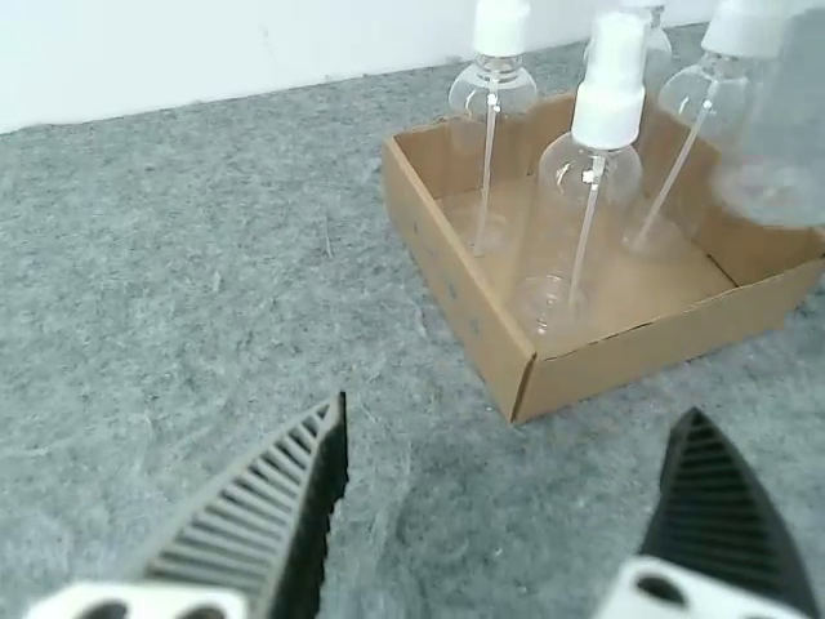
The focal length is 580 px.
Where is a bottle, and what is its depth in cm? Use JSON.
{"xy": [588, 181], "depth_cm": 21.7}
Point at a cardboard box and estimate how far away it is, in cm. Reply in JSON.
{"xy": [632, 344], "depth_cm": 23.2}
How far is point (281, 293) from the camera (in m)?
0.298
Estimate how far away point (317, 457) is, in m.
0.103
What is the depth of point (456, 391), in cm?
26.0
